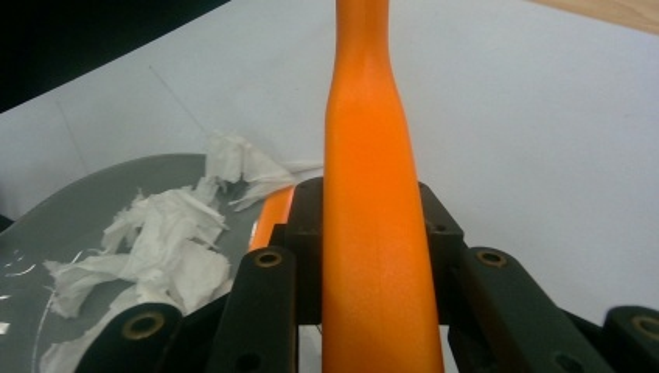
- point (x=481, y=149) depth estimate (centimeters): 22
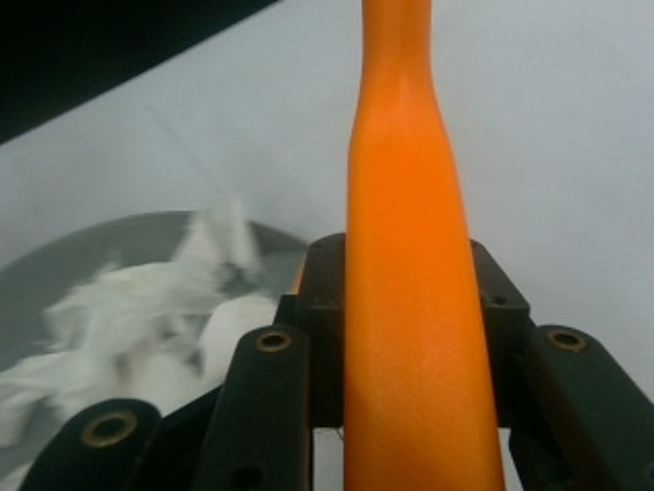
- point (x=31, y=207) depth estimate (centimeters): 27
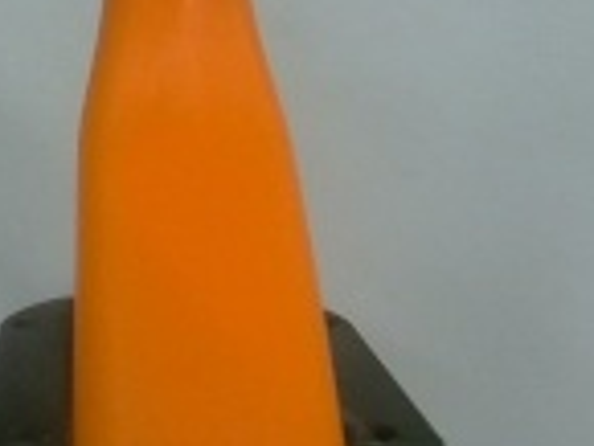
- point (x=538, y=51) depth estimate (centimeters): 22
